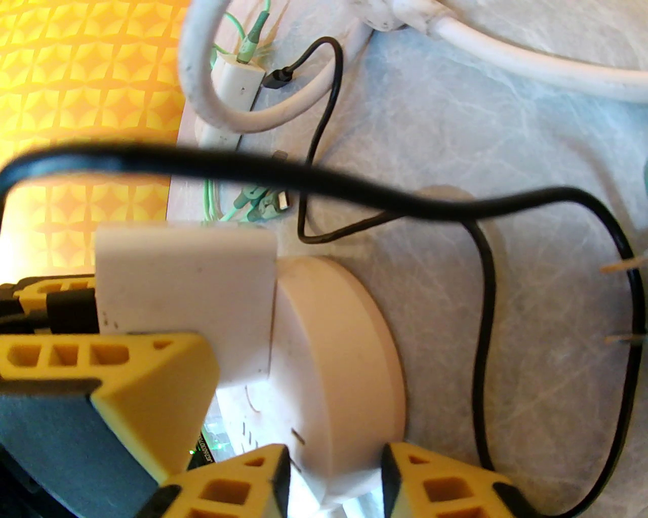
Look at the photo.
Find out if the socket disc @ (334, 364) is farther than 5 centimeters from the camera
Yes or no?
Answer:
Yes
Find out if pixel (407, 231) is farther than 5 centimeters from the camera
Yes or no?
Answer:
Yes
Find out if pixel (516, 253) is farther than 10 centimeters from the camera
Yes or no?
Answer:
No
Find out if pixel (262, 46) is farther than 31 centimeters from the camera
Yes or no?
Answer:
No
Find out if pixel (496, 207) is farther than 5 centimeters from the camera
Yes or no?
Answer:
Yes
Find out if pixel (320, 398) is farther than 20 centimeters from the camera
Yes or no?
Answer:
No
